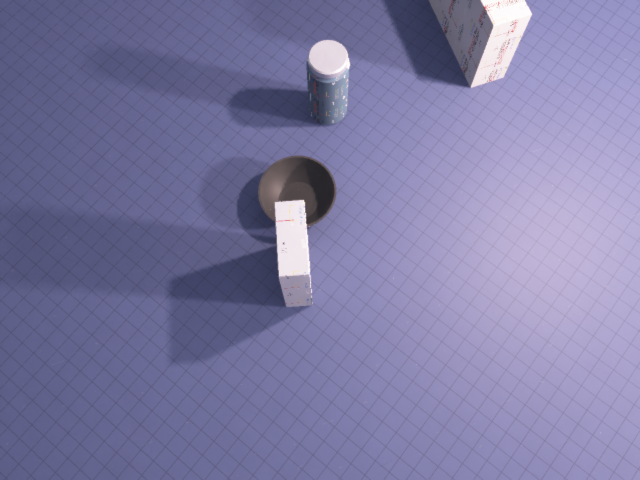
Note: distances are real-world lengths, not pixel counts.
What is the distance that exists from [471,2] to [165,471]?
80.9 cm

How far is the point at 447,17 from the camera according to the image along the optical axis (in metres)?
1.11

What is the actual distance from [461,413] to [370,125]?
47.0cm

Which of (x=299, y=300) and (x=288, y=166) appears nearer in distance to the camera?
(x=299, y=300)

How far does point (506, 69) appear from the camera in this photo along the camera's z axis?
109.7cm

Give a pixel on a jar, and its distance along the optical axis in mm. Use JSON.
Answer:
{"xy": [327, 81], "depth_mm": 971}

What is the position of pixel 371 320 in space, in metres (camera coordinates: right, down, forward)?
(0.076, 0.119, 0.993)

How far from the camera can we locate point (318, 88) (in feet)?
3.25

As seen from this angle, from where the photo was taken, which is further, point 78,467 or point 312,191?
point 312,191

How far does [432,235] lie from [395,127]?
193 mm

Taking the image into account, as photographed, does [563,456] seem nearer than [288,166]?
Yes

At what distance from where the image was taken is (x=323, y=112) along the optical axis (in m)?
1.05

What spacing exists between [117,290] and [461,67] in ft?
2.17

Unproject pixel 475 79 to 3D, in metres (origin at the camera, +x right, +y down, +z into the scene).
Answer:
(0.253, -0.261, 1.093)

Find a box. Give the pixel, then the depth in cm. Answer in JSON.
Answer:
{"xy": [293, 253], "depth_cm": 84.8}

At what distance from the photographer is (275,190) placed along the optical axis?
105.0cm

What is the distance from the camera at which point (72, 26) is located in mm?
1163

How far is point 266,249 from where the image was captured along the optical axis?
40.56 inches

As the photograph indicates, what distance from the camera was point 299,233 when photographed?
85.7 centimetres
